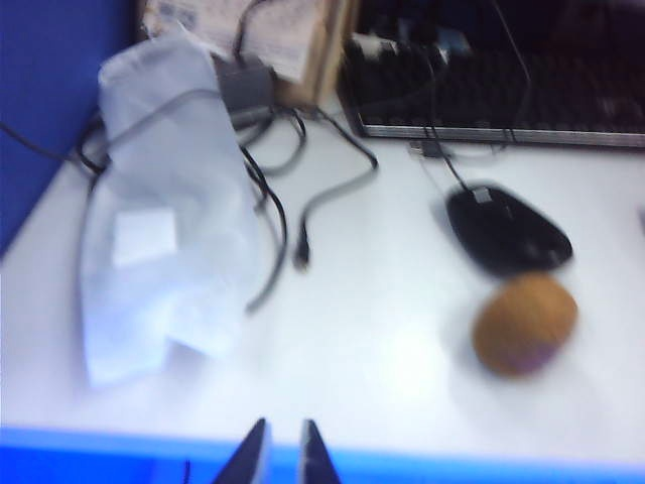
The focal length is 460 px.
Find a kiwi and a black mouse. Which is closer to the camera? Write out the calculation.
Kiwi: pixel (527, 322), depth ~ 26.6 cm
Black mouse: pixel (511, 239), depth ~ 33.4 cm
Depths: 26.6 < 33.4
Answer: kiwi
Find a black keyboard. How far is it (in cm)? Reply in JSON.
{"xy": [586, 101], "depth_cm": 53.1}
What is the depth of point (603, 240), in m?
0.418
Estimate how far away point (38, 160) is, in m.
0.321
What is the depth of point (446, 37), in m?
0.624
